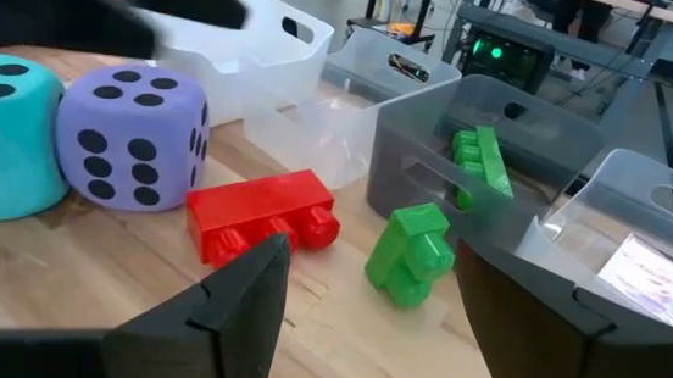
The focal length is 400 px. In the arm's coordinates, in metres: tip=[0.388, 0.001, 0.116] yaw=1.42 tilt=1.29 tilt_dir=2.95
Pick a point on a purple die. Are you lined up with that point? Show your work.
Purple die: pixel (133, 137)
Spot straight below the gripper: below the picture
Offset right in the picture ≈ -0.127 m
Offset up in the picture ≈ 0.133 m
Picture right, in the arm's axes = (cos(yaw), sin(yaw)) = (cos(1.42), sin(1.42)) = (0.150, 0.989)
Picture up, in the arm's axes = (-sin(yaw), cos(yaw)) = (-0.989, 0.150)
Move = offset right * picture right + offset up * picture up = -0.127 * (0.150, 0.989) + 0.133 * (-0.989, 0.150) = (-0.151, -0.106) m
New position = tip + move = (0.388, 0.001) + (-0.151, -0.106) = (0.237, -0.105) m
Length of the move = sqrt((-0.151)^2 + (-0.106)^2) = 0.184 m
Lined up (within 0.02 m)? 0.184 >= 0.02, so no
